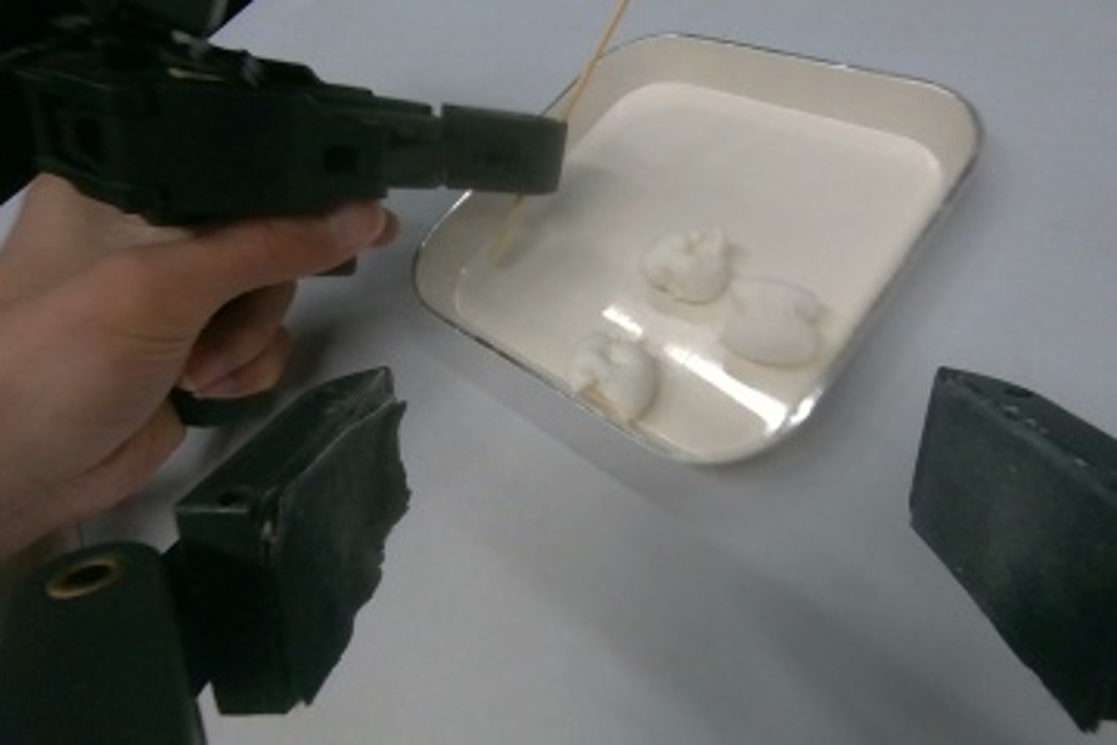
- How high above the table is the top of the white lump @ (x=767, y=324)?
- 18 mm
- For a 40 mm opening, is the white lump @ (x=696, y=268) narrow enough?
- yes
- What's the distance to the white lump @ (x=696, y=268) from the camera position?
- 205 mm
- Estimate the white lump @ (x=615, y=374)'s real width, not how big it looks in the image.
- 27 mm
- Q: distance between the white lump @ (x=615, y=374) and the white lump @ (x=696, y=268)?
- 42 mm
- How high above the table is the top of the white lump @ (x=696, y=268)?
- 21 mm
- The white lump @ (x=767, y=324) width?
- 24 mm
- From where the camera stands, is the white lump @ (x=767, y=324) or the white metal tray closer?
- the white lump
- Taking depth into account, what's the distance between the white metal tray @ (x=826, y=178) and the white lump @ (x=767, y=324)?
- 72 mm
